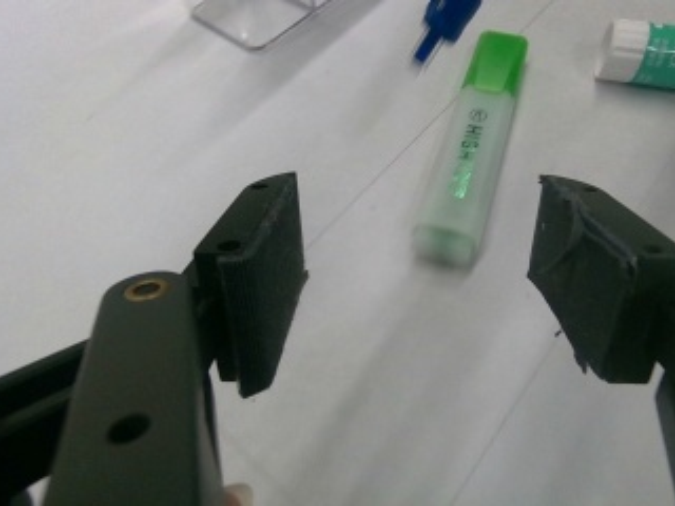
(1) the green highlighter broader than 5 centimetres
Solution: nope
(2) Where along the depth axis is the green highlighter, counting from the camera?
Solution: around 17.7 centimetres
